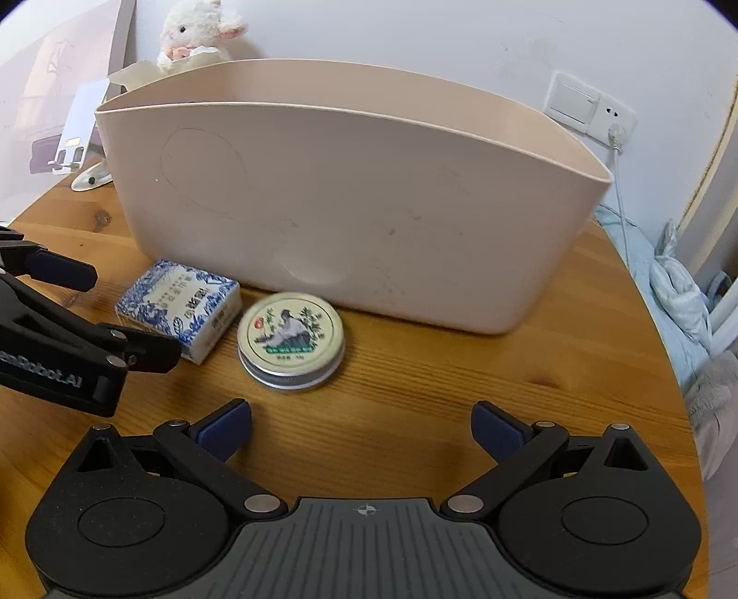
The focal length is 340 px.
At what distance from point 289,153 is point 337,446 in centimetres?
12.9

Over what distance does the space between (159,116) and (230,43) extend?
1.711 ft

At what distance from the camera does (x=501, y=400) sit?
18.0 cm

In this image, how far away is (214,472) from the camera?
6.6 centimetres

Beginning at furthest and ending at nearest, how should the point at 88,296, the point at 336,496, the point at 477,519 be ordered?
the point at 88,296, the point at 336,496, the point at 477,519

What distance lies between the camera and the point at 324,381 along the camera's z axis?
16.9 cm

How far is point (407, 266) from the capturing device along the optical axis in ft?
0.541

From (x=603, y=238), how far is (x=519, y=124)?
207 millimetres

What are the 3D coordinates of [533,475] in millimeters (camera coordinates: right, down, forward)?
(38, 34, 66)

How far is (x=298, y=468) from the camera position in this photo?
143 mm

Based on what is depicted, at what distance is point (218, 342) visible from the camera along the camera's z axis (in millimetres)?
180

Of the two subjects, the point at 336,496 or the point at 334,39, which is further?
the point at 334,39

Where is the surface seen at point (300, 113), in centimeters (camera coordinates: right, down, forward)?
(-2.4, -7.8, 10.8)

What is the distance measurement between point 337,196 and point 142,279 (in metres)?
0.130

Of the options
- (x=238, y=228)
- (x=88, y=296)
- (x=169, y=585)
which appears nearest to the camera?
(x=169, y=585)

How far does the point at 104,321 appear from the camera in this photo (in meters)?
0.177

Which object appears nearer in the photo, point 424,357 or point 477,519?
point 477,519

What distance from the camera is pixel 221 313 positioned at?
0.173m

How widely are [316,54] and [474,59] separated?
257mm

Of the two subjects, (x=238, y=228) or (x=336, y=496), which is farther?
(x=238, y=228)

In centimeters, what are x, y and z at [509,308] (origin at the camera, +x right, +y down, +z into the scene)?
(8.0, -0.9, 17.9)

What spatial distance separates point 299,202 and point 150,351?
0.095 meters

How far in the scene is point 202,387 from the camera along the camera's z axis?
0.161 meters
